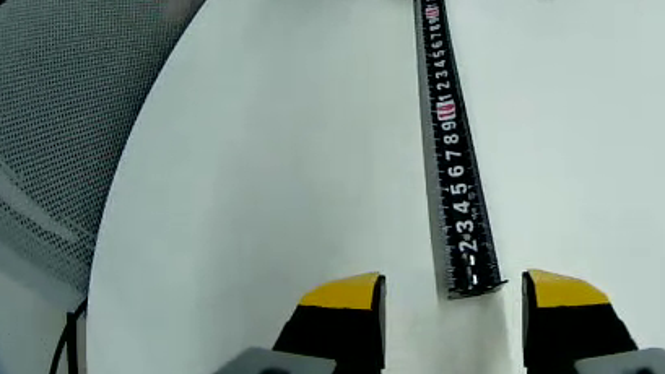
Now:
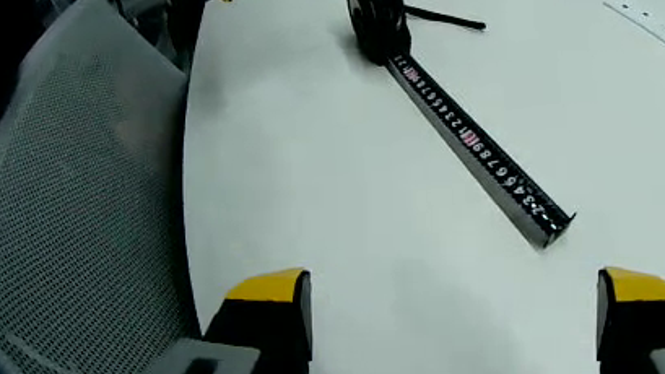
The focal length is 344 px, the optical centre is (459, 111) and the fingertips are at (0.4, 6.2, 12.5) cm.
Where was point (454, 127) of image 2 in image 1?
[437, 90]
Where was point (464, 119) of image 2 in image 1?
[453, 84]
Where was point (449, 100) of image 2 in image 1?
[451, 55]
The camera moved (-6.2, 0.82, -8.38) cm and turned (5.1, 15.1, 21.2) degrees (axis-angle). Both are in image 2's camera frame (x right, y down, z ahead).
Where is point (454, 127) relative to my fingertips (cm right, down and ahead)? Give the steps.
In image 1: (437, 90)
Lens distortion: small
Corrected for the turn = (437, 90) rotated by (-5.1, -15.1, -21.2) degrees = (343, 147)
Parallax in x = 343 - 454 = -111 px
Pixels from centre = 343 - 459 = -116 px
Depth = (focal length × move right - pixels from centre × move ahead) / parallax = (344 × (-6.2) - (-116) × (-8.38)) / (-111) = (-2132.8 - 972.08) / (-111) = -3104.88 / (-111) = 28.0 cm
Right of the camera = (x - centre x) × depth / focal length = (454 - 459) × 28.0 / 344 = -0.4 cm
Down from the camera = (y - centre y) × depth / focal length = (127 - 111) × 28.0 / 344 = 1.3 cm
Offset = (right, down, depth) - fingertips = (-0.4, 1.3, 28.0) - (0.4, 6.2, 12.5) = (-0.8, -4.9, 15.5) cm
Is that point where the fingertips would close? no
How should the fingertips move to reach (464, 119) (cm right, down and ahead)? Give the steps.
In image 1: (453, 84)
Lens distortion: small
Corrected for the turn = (453, 84) rotated by (-5.1, -15.1, -21.2) degrees = (358, 135)
Parallax in x = 358 - 464 = -106 px
Pixels from centre = 358 - 459 = -101 px
Depth = (focal length × move right - pixels from centre × move ahead) / parallax = (344 × (-6.2) - (-101) × (-8.38)) / (-106) = (-2132.8 - 846.38) / (-106) = -2979.18 / (-106) = 28.1 cm
Right of the camera = (x - centre x) × depth / focal length = (464 - 459) × 28.1 / 344 = 0.4 cm
Down from the camera = (y - centre y) × depth / focal length = (119 - 111) × 28.1 / 344 = 0.7 cm
Offset = (right, down, depth) - fingertips = (0.4, 0.7, 28.1) - (0.4, 6.2, 12.5) = (0.0, -5.5, 15.6) cm
Is that point where the fingertips would close? no
